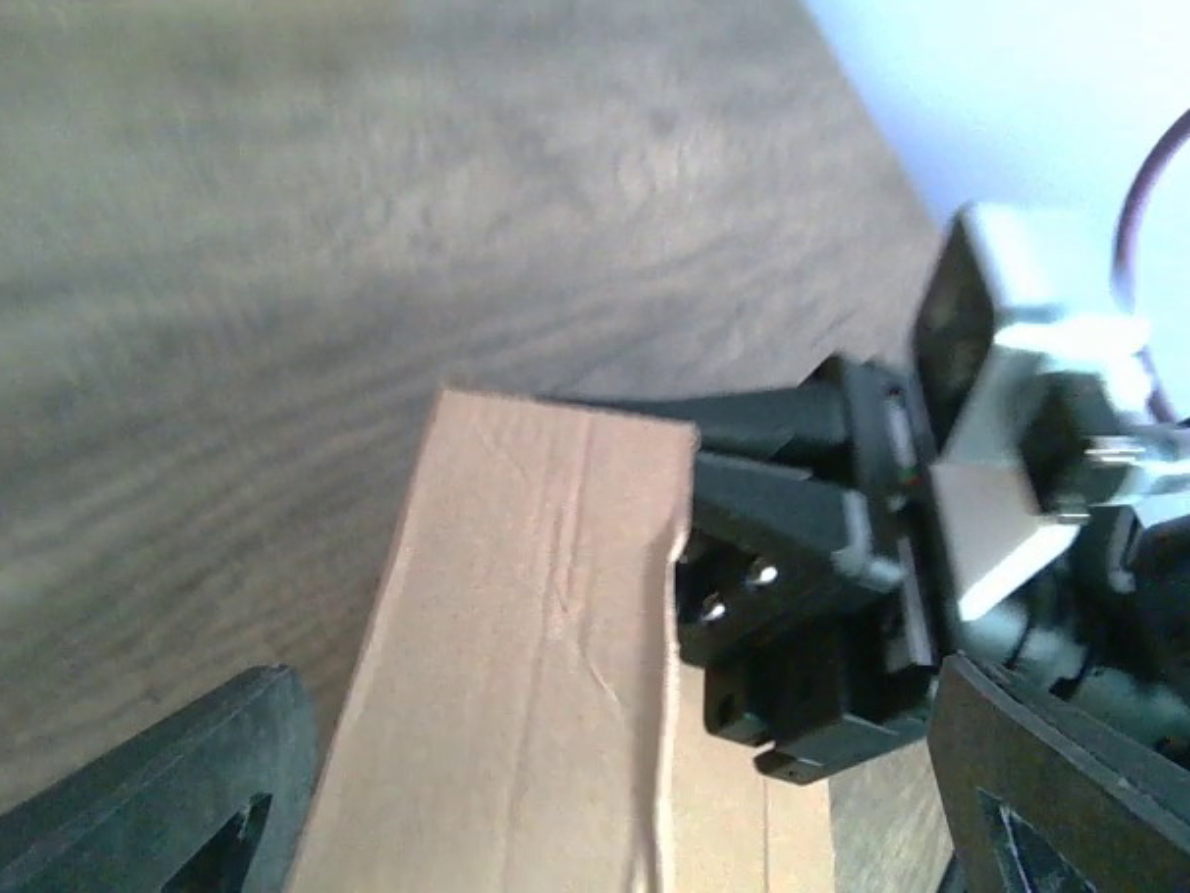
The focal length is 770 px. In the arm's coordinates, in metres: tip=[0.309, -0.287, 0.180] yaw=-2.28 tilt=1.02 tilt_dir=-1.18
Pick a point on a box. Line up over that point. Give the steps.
Box: pixel (550, 593)
Spot straight below the gripper: (458, 728)
Offset right in the image ≈ 0.017 m
Offset up in the image ≈ 0.025 m
Image right, in the arm's axes = (cos(yaw), sin(yaw)) = (cos(-2.28), sin(-2.28)) = (-0.651, -0.759)
Image up, in the arm's axes = (-sin(yaw), cos(yaw)) = (0.759, -0.651)
Move = offset right · image right + offset up · image up = 0.017 · (-0.651, -0.759) + 0.025 · (0.759, -0.651) = (0.008, -0.029) m
New position = tip + move = (0.309, -0.287) + (0.008, -0.029) = (0.317, -0.316) m
Length of the move = √(0.008² + (-0.029)²) = 0.030 m
Lined up to begin with (within 0.02 m)? 0.030 ≥ 0.02, so no
